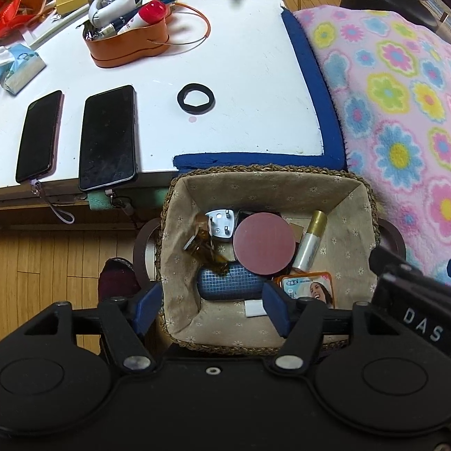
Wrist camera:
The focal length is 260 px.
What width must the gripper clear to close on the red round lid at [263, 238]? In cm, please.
My estimate is 7.3 cm.

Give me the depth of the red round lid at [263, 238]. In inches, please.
11.6 in from the camera.

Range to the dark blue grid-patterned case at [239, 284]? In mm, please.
I'd say 299 mm.

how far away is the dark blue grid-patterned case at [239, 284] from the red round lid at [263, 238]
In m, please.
About 0.060 m apart.

